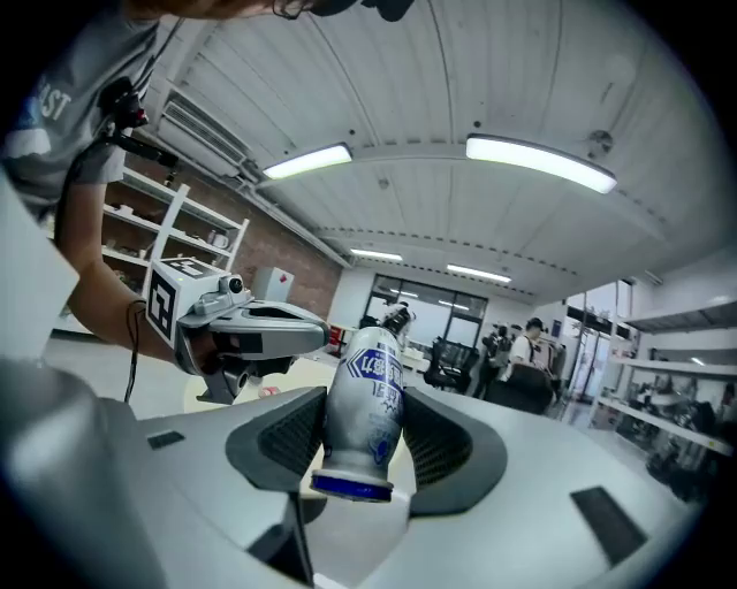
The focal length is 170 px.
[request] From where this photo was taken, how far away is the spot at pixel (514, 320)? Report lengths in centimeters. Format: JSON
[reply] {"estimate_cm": 406.4}
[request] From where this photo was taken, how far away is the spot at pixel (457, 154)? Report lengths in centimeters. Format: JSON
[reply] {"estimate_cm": 127.5}
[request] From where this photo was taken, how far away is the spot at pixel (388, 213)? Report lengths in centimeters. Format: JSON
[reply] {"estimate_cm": 291.4}
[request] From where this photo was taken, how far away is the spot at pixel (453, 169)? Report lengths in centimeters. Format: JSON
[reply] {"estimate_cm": 158.8}
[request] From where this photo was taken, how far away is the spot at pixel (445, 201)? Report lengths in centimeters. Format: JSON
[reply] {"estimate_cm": 216.7}
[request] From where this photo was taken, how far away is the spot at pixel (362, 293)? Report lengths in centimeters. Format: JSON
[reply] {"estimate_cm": 581.1}
